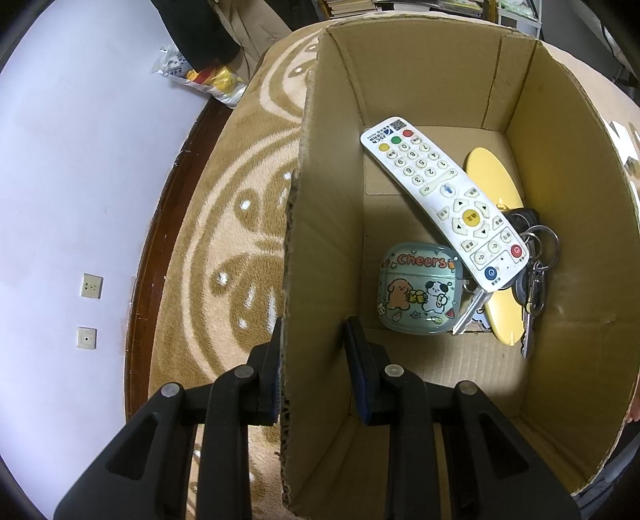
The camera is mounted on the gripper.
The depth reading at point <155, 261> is 88.0 centimeters.
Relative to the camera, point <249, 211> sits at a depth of 23.5 centimeters.
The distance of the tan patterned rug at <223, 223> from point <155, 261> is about 86.2 centimeters.
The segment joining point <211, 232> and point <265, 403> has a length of 22.1 centimeters.
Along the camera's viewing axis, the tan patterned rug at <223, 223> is 24.4 centimeters out.
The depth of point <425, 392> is 6.3 centimeters.
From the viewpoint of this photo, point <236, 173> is 25.5 centimeters away.
